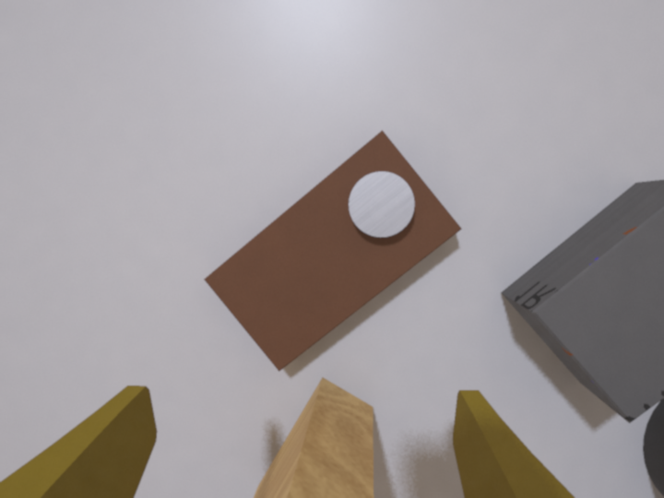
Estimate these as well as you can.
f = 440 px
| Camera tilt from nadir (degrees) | 7 |
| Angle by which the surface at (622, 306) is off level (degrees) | 0 |
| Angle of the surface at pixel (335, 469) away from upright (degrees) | 0 |
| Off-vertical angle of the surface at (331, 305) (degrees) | 90 |
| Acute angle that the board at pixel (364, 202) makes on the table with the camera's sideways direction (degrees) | 39 |
